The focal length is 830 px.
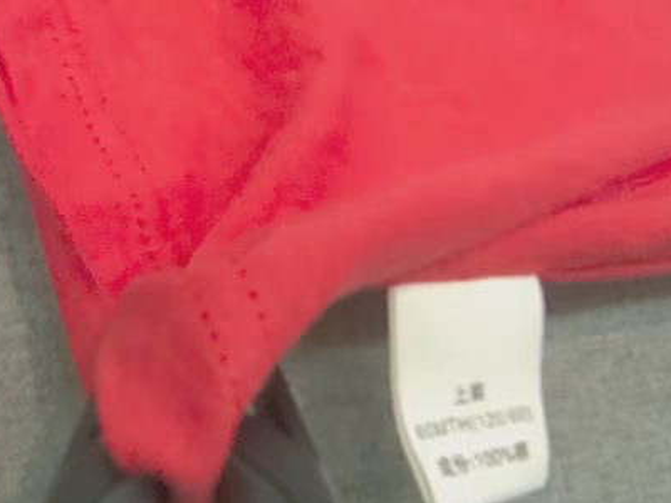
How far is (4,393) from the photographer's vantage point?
104mm

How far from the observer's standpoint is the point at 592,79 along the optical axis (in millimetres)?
190

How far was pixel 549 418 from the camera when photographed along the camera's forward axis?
0.518 feet

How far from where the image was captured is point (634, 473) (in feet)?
0.543

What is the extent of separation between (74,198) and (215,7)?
5.1cm

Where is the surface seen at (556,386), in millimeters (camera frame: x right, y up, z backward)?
(40, -25, -161)

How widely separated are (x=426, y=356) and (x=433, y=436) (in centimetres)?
1.1

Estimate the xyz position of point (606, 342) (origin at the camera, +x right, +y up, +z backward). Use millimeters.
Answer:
(52, -18, -173)

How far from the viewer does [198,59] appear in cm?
13.6

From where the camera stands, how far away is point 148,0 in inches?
5.41

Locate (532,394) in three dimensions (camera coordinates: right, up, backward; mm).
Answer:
(28, -21, -128)

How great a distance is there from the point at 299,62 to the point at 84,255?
0.054 m

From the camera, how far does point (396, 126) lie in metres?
0.151

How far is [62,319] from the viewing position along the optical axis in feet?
0.365

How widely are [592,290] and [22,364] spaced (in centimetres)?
11.6

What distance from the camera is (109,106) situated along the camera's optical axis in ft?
0.397
